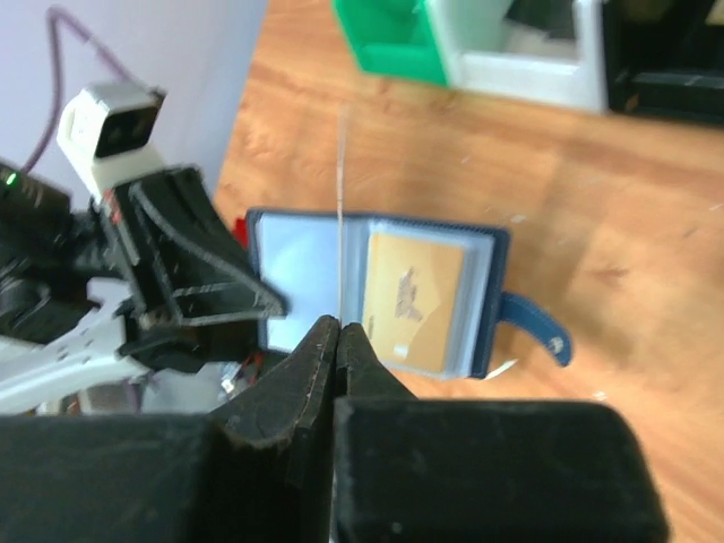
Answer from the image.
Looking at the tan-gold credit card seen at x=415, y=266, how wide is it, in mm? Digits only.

55

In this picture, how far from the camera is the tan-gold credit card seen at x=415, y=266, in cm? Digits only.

28.5

